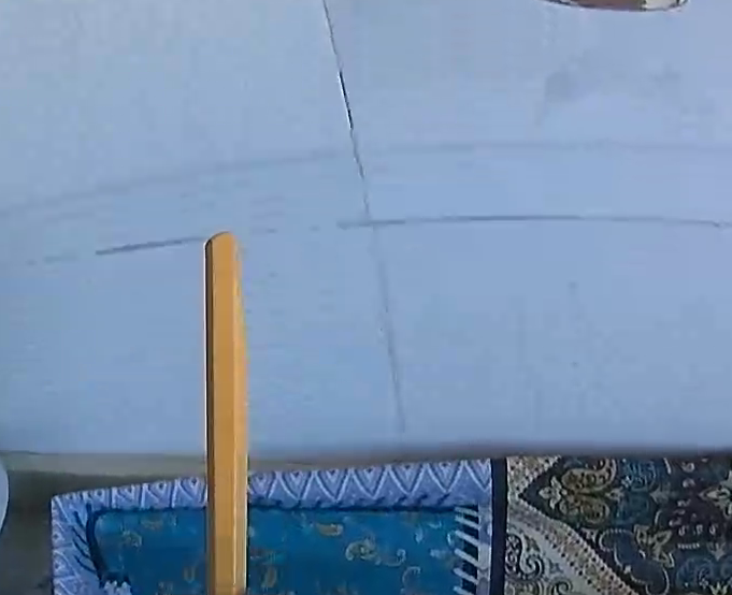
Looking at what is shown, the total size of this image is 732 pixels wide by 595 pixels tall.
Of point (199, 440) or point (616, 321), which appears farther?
point (199, 440)

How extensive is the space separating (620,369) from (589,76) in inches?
4.85

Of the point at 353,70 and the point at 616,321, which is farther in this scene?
the point at 616,321

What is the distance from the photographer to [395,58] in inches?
8.89

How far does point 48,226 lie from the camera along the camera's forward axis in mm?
279

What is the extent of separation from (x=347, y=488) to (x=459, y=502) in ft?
0.176

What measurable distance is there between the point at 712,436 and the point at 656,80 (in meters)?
0.162

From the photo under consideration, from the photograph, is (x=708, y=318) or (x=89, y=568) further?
(x=89, y=568)

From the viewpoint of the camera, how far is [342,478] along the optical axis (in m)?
0.299

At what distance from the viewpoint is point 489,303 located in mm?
270

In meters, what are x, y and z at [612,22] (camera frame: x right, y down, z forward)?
(0.088, -0.098, 0.206)

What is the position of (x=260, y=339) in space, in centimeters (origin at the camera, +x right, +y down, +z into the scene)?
(-4.7, 1.9, 29.6)

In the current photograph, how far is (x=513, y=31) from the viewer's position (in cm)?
21.4

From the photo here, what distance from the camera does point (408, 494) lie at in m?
0.299

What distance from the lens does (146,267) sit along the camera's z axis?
0.284 m

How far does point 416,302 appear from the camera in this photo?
0.275 m

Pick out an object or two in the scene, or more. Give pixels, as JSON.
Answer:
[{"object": "yellow wooden chopstick", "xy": [224, 434]}]
